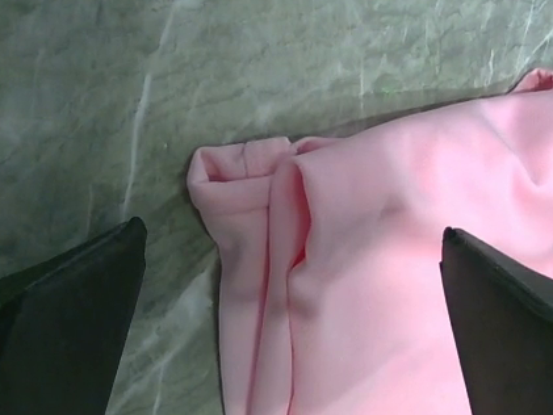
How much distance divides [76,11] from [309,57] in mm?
77

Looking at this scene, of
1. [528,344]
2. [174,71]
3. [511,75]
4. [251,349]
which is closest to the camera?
[528,344]

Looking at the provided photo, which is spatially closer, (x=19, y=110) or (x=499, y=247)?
(x=19, y=110)

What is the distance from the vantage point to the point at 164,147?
6.09 inches

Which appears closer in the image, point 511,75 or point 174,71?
point 174,71

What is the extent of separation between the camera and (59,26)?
0.130 metres

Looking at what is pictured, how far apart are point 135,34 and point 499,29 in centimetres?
18.1

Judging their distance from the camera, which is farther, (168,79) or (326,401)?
(326,401)

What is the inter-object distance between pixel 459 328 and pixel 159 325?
0.093 metres

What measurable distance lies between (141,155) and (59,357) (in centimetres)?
6.4

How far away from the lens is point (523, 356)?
0.297ft

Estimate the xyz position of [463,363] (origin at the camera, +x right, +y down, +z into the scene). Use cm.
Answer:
(4.7, 3.9, 12.7)

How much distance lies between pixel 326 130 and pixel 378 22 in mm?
47

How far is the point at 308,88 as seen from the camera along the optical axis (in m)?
0.180

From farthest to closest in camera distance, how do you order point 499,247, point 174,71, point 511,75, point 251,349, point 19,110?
point 511,75, point 499,247, point 251,349, point 174,71, point 19,110

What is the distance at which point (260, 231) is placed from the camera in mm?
165

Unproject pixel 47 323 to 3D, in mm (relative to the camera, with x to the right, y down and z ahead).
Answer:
(-43, 22, 101)

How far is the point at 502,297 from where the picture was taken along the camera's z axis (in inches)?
3.93

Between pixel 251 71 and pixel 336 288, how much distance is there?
0.075 m

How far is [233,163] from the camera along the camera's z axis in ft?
0.537

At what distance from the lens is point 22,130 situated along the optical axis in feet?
0.431

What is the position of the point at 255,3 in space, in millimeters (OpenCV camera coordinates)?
(-7, -64, 159)

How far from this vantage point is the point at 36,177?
136mm
